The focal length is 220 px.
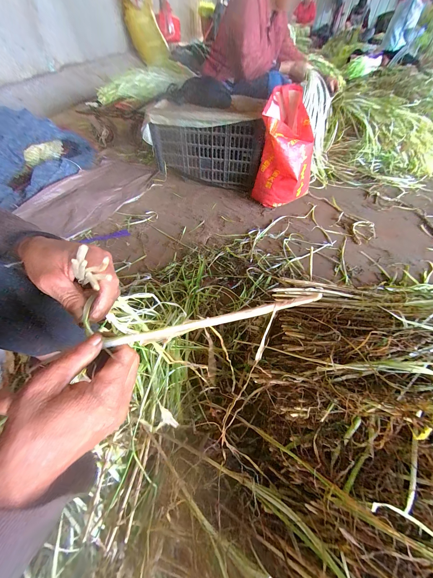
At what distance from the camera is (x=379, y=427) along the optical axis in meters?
0.31

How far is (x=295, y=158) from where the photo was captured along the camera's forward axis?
0.85 metres

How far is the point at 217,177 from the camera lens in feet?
3.44

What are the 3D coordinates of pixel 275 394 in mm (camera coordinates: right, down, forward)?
(101, 178, 367)

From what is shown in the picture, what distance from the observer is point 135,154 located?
4.302 feet

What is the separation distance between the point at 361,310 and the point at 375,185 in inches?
45.32

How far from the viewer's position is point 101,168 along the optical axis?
1183 millimetres

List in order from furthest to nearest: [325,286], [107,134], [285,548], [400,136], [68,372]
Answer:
[107,134] → [400,136] → [325,286] → [285,548] → [68,372]

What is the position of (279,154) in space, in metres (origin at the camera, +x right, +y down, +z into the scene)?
(0.248, -0.535, 0.858)

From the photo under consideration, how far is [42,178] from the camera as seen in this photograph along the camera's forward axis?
1.01 meters

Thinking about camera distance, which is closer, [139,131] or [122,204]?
[122,204]

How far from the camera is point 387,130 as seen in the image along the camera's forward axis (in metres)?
1.17

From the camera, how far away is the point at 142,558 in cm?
31.8

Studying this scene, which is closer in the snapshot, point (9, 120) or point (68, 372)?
point (68, 372)

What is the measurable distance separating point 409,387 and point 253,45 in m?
1.46

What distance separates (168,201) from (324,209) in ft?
2.39

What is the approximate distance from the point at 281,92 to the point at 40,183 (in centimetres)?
111.8

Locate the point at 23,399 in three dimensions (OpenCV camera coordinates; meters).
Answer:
(-0.135, 0.077, 0.151)

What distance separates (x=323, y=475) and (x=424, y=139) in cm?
171.9

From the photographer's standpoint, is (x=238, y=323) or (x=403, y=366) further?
(x=238, y=323)

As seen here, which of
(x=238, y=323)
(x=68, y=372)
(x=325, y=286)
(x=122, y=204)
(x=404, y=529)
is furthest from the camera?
(x=122, y=204)

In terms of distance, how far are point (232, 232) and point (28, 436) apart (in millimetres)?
831

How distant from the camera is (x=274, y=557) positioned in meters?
0.29
